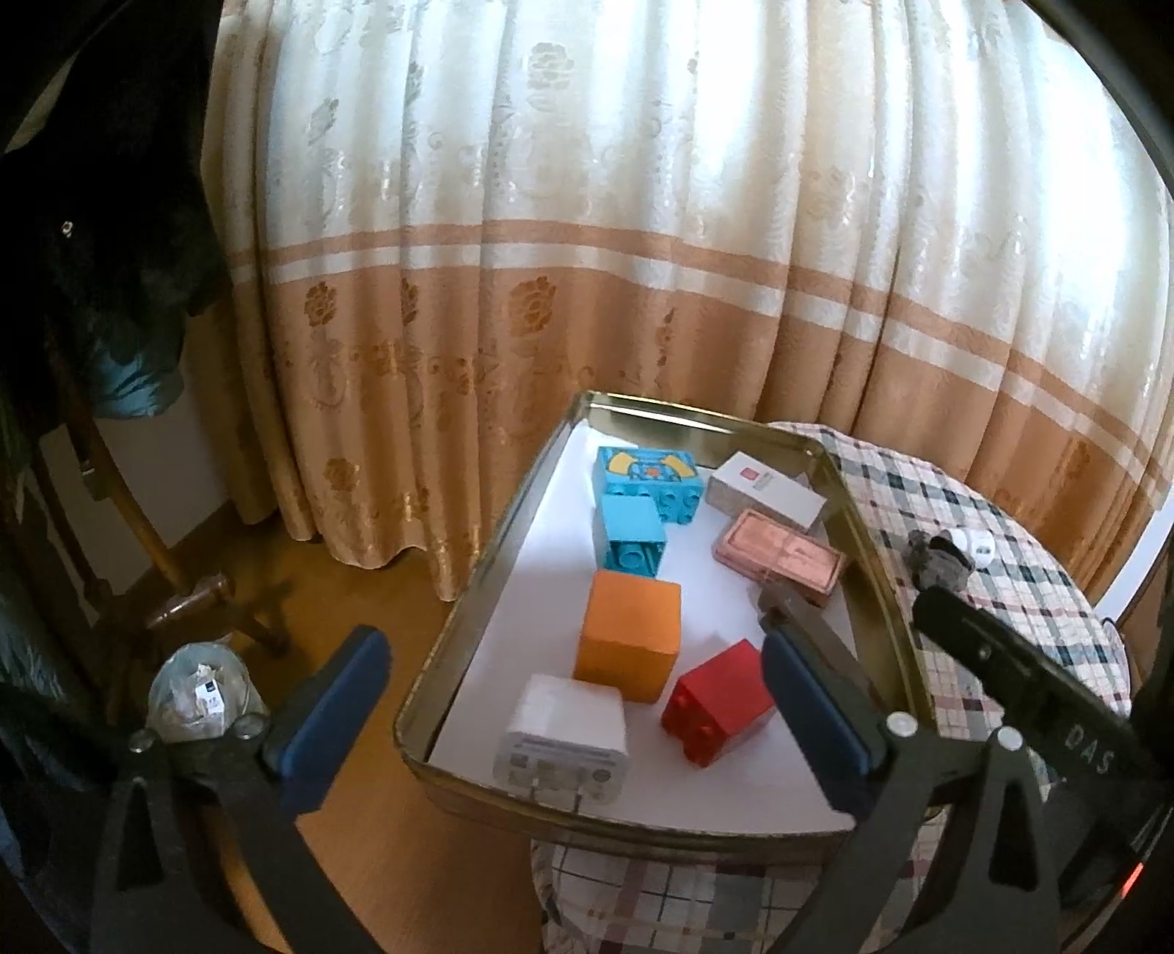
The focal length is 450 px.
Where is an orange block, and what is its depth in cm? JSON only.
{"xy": [629, 641], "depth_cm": 15.8}
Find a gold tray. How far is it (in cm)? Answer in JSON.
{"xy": [711, 435], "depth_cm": 33.2}
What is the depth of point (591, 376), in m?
0.63
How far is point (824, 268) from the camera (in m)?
0.41
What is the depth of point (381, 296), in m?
0.65
